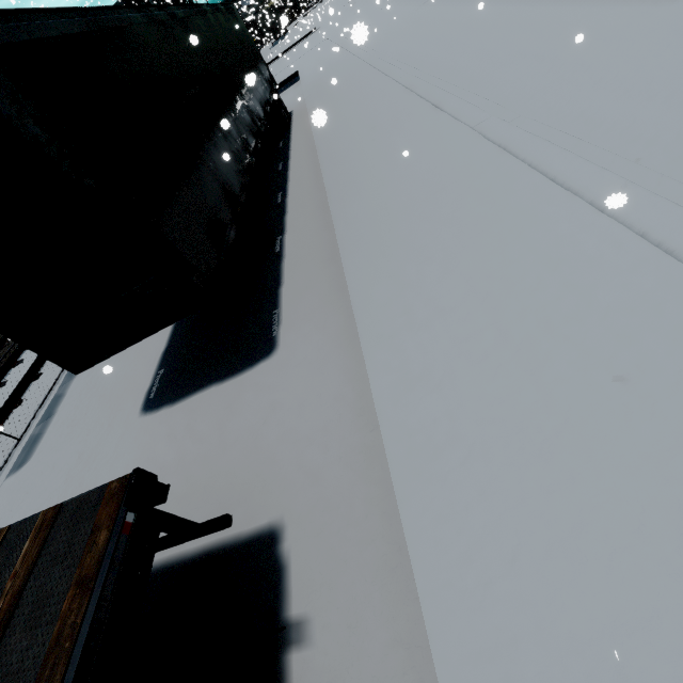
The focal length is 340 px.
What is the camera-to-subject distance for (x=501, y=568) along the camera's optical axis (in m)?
1.90

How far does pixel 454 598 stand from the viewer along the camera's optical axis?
6.31 feet

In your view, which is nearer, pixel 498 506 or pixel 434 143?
pixel 498 506

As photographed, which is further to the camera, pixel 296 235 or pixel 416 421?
pixel 296 235

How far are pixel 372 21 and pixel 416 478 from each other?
25.5m

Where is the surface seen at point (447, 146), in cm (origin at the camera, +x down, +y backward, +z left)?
(-301, -528, -164)

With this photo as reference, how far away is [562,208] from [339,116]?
26.3 feet

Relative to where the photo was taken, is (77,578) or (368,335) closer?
(77,578)

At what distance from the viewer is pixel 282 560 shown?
301cm

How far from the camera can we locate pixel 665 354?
2.15 metres

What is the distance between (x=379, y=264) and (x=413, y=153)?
2.75m

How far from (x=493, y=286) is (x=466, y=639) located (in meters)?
2.60

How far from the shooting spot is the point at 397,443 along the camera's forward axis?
2.65 metres

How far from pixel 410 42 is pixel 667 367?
571 inches

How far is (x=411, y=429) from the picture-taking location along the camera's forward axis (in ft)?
8.80

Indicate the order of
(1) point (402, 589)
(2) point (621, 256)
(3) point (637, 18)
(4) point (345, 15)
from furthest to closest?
(4) point (345, 15) → (3) point (637, 18) → (2) point (621, 256) → (1) point (402, 589)

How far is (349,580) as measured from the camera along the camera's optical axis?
2.67 metres

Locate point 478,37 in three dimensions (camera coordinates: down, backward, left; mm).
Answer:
(-7717, -8680, -3485)

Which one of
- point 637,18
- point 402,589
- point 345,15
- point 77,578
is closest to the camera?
point 77,578

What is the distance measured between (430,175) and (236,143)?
4.37 metres

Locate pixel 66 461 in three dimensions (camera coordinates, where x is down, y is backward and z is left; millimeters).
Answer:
(2006, -5707, 4592)

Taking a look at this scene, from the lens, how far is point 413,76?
828cm

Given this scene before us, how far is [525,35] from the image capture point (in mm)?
7266
